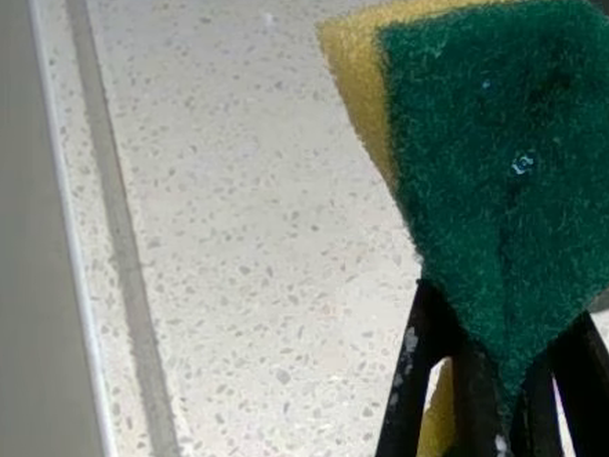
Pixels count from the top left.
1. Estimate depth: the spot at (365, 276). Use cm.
34.0
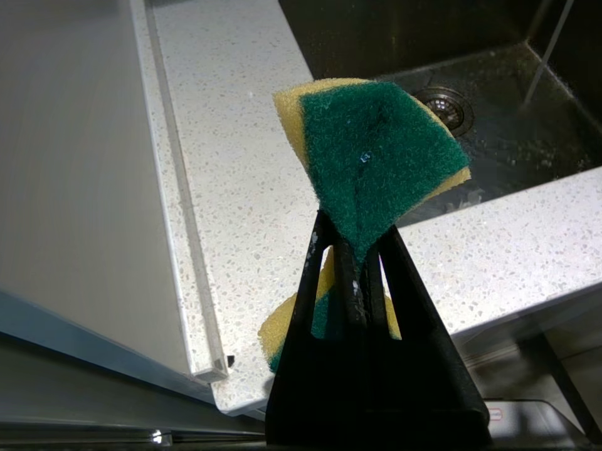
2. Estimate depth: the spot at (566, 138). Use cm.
68.1
